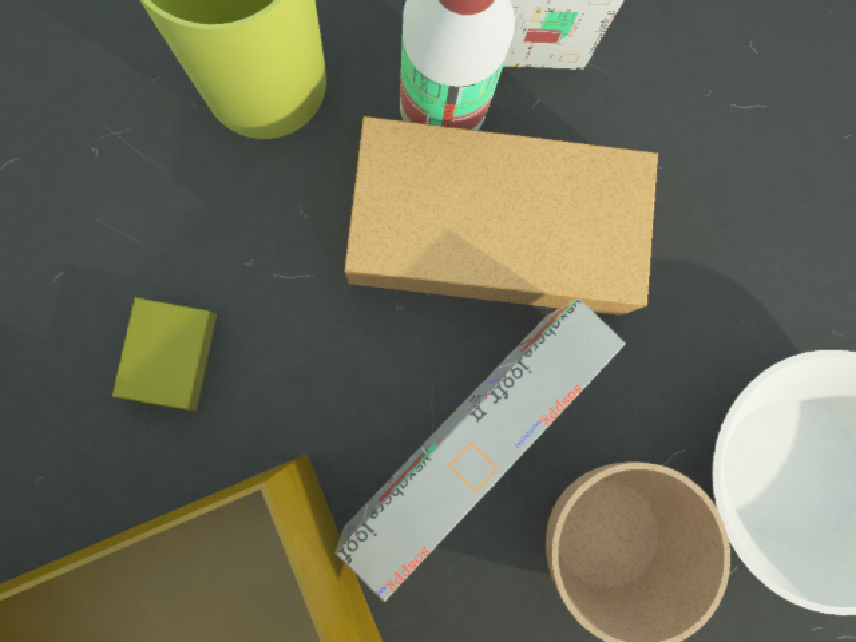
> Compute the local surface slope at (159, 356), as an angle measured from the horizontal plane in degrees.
0 deg
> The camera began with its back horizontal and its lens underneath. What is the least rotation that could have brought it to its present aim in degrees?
7 deg
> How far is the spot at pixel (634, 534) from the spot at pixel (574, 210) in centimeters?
19 centimetres
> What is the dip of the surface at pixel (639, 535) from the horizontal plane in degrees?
0 deg
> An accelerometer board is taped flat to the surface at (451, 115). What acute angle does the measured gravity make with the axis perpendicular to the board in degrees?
90 deg
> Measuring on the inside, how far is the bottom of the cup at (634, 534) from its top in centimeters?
6 centimetres
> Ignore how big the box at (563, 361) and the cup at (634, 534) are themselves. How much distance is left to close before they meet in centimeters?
3 centimetres
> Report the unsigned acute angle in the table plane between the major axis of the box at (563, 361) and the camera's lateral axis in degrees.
46 deg
